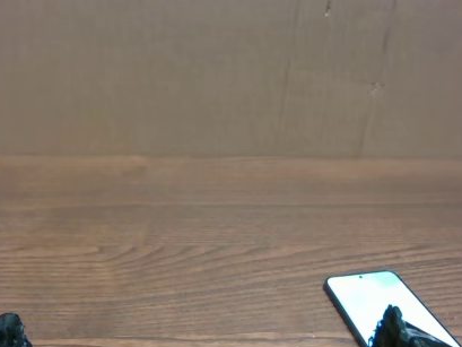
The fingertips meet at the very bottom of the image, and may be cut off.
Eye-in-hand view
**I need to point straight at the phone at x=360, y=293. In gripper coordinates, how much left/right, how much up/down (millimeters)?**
The gripper should go 144 mm to the right and 151 mm down.

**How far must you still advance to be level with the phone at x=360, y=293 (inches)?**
7.8 in or so.

